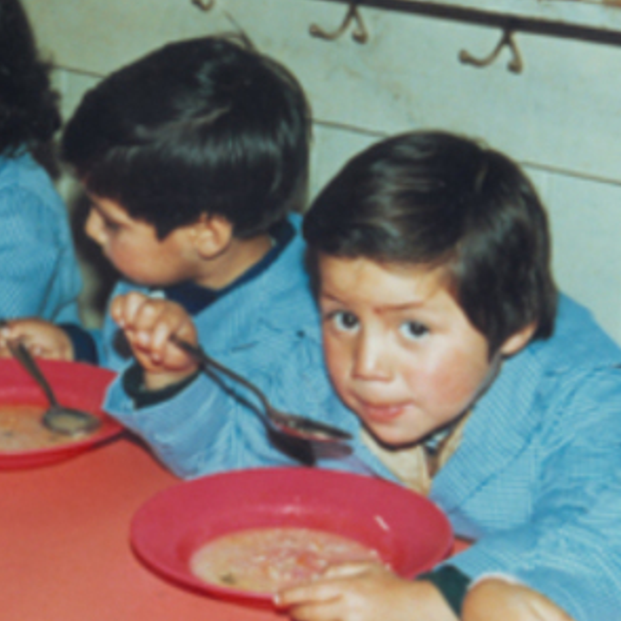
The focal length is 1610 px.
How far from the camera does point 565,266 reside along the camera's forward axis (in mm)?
2320

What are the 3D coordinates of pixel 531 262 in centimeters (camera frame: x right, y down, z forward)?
(22, -5, 164)

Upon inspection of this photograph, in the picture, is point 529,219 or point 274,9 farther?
point 274,9

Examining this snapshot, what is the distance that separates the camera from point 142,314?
1.73m

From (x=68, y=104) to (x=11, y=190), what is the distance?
2.19ft

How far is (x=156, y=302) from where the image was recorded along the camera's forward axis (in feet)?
5.70

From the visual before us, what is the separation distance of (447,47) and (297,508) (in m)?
0.97

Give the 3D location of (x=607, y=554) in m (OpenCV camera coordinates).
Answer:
(0.25, 0.21, 1.38)

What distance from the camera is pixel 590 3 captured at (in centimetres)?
195

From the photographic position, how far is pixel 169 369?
173cm

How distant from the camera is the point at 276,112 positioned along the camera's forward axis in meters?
2.01

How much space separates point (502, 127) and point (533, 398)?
2.38ft

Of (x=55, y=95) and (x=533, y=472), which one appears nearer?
(x=533, y=472)

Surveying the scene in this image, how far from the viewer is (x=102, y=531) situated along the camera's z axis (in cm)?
155

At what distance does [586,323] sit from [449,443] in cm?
20

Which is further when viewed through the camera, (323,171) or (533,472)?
(323,171)

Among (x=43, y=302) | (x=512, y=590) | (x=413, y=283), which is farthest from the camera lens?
(x=43, y=302)

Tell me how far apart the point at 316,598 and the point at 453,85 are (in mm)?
1190

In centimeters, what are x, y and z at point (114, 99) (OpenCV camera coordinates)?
(-24, -26, 195)

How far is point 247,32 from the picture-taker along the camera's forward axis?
2.60 m

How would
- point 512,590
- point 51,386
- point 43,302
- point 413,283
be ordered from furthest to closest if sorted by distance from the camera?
point 43,302
point 51,386
point 413,283
point 512,590

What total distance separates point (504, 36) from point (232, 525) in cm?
98

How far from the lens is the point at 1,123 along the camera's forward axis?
234 cm
